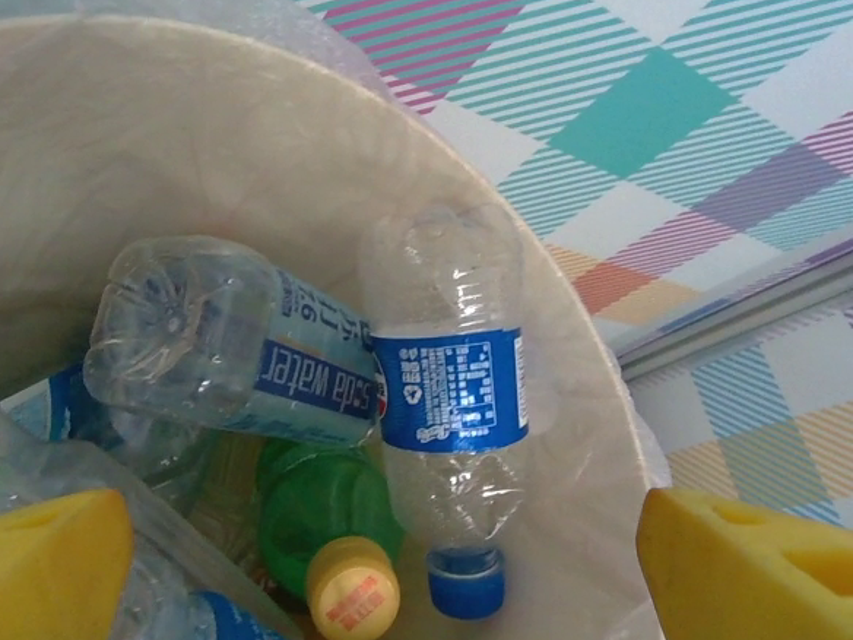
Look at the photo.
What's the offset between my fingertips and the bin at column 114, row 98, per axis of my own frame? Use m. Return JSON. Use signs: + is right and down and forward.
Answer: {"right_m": -0.087, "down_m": -0.051, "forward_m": 0.129}
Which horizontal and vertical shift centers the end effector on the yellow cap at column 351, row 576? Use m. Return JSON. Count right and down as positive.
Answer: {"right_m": -0.009, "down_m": 0.086}
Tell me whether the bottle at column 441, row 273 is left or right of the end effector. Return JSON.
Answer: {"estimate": "right"}
